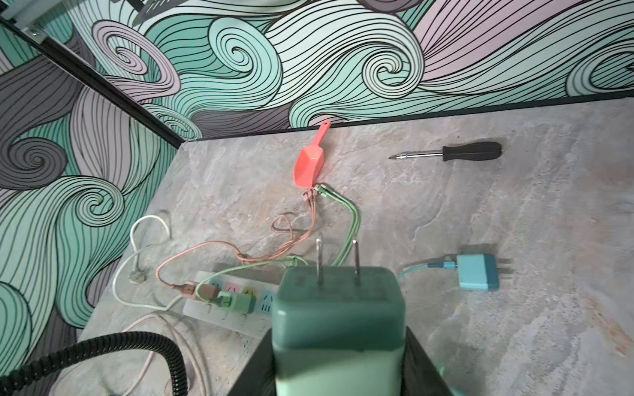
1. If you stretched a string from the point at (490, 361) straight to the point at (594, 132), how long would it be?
around 33.4 cm
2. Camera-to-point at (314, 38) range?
around 44.2 cm
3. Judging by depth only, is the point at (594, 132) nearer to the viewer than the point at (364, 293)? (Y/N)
N
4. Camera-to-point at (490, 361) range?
around 28.6 cm
